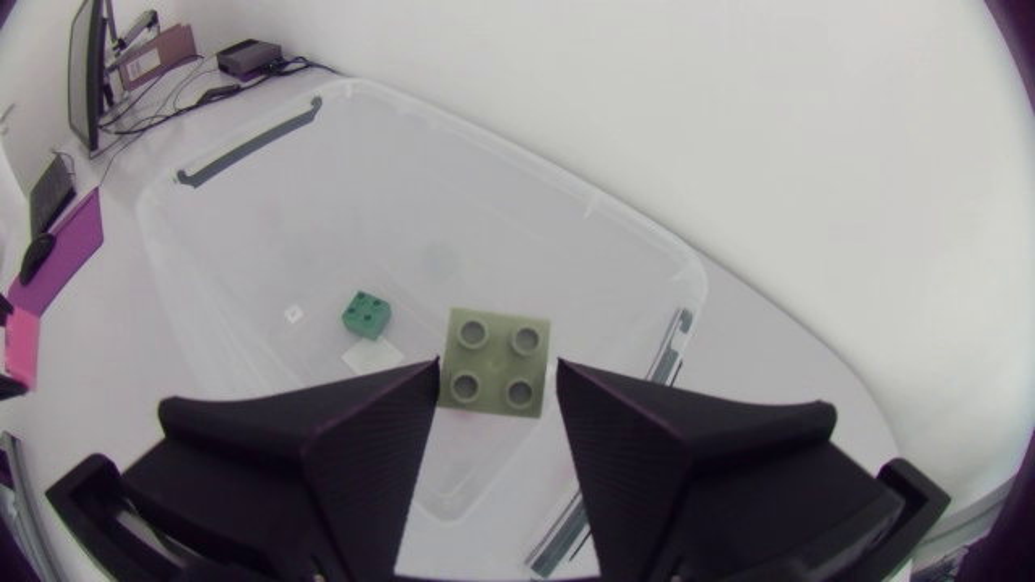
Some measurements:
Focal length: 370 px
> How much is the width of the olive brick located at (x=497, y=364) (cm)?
3.5
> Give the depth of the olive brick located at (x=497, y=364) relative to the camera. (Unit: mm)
127
